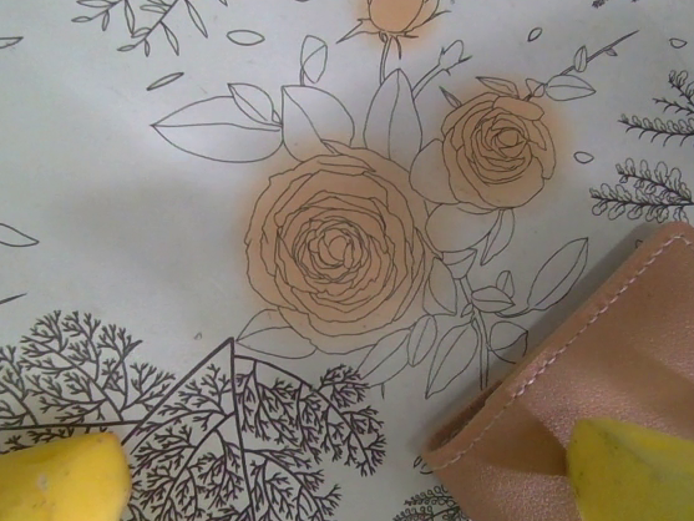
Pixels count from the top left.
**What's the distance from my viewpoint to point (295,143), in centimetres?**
10.1 cm

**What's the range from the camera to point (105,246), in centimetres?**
9.4 cm

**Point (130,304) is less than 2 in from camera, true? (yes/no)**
no

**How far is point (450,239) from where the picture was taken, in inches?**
4.1 in

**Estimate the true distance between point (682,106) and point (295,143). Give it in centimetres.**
9.1 cm

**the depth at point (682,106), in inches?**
4.6 in

